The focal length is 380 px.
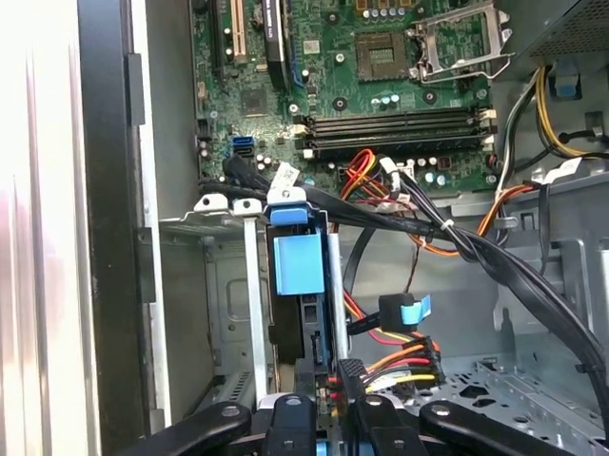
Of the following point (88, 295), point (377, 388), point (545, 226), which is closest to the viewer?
point (377, 388)

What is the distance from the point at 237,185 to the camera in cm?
27.6

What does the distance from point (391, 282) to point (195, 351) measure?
0.169 metres

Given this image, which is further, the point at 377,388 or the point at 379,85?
the point at 379,85

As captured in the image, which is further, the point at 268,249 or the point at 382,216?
the point at 382,216

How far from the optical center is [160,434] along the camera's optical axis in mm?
94

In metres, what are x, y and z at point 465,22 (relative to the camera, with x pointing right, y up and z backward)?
(0.138, 0.178, -0.316)

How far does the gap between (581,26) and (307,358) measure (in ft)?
0.909

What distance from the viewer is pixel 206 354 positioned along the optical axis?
0.293 meters

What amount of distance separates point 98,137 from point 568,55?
1.088 ft

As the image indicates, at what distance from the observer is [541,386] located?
271mm

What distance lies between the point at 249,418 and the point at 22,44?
406 millimetres

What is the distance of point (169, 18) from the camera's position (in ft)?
0.879

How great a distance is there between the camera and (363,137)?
30.9 cm

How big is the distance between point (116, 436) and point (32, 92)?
0.331m

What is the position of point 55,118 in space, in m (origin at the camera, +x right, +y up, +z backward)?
(-0.224, 0.104, -0.340)

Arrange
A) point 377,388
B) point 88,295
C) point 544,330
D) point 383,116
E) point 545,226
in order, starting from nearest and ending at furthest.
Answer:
point 377,388 → point 545,226 → point 544,330 → point 383,116 → point 88,295

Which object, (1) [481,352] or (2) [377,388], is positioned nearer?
(2) [377,388]

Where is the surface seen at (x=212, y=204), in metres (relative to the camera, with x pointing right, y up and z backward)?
(-0.040, 0.012, -0.170)

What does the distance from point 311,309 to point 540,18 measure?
0.253m

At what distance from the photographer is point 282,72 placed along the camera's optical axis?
0.873 feet

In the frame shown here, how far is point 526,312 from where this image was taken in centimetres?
26.4

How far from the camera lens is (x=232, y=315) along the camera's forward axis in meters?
0.324
